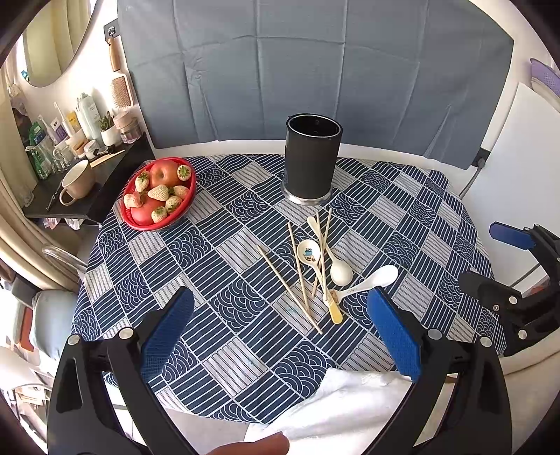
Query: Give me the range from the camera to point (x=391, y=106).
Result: 18.5 inches
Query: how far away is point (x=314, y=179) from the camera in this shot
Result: 16.1 inches
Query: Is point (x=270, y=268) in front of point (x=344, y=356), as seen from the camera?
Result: no
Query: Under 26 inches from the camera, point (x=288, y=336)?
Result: yes
